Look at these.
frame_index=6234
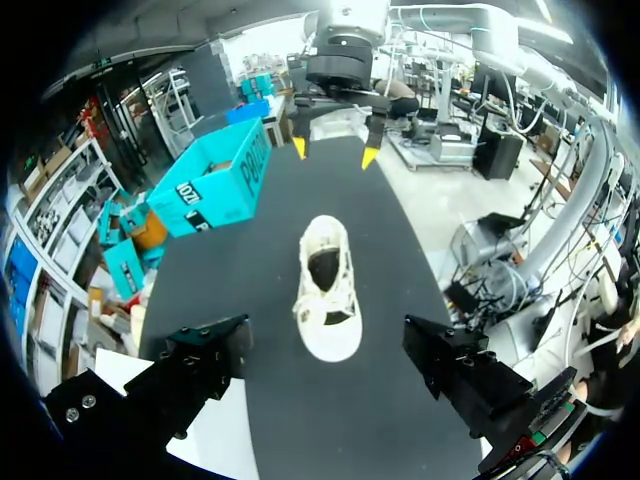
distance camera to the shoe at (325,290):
12.1 inches
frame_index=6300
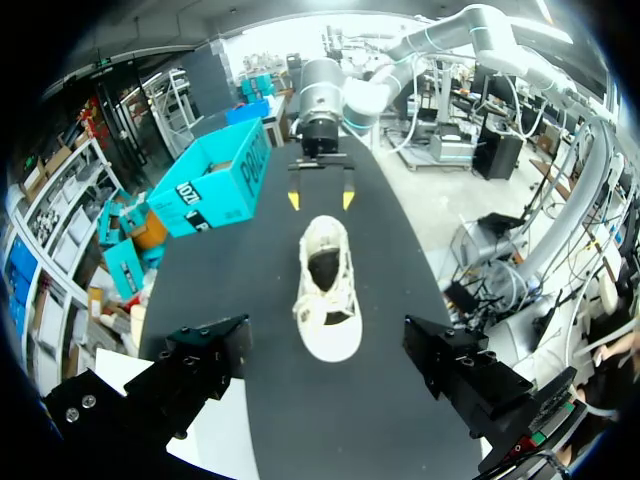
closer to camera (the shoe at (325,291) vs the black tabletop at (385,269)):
the shoe
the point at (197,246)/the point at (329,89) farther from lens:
the point at (197,246)
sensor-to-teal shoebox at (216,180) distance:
16.1 inches
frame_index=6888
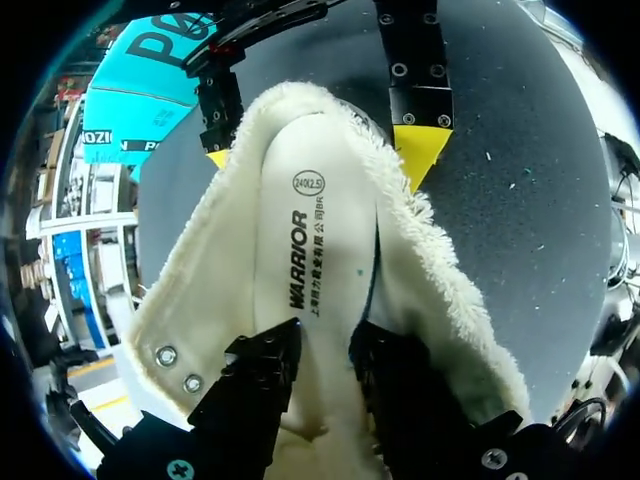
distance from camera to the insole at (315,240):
3.7 inches
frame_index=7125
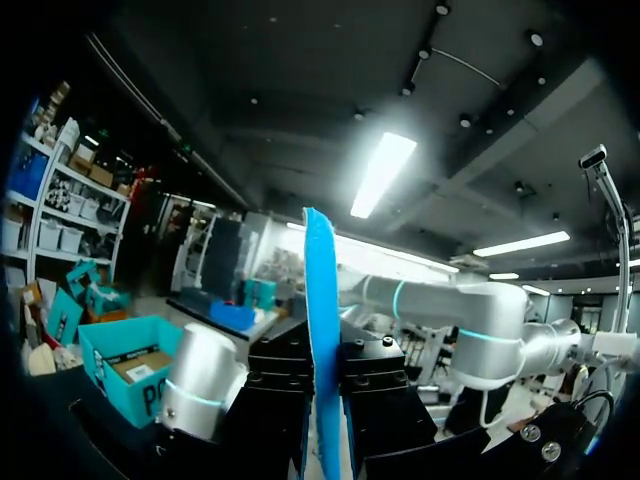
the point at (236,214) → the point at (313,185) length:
107.6 inches
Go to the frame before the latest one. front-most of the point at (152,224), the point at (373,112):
the point at (373,112)
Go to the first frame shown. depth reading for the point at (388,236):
17.1 inches
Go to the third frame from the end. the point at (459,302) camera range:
35.9 inches
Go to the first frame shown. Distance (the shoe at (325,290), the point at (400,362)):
6.5 inches
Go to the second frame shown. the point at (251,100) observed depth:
60.3 inches
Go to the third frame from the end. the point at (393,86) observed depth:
17.7 inches
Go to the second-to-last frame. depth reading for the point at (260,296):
4.4 inches
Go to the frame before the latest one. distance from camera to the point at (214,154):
3.6 inches
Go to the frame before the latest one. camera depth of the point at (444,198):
3.5 inches
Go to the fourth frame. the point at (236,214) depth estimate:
237.0 inches
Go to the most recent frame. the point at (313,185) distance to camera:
195.4 inches
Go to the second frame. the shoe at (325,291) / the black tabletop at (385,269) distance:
5.4 inches
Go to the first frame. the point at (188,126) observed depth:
106.1 inches
